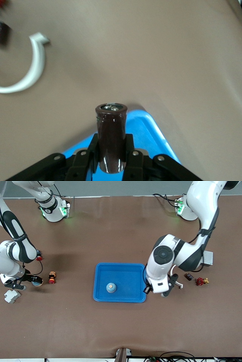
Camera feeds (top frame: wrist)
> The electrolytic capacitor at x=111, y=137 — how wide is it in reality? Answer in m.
0.026
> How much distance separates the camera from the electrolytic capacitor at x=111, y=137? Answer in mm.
130
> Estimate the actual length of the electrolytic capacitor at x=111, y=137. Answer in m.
0.066
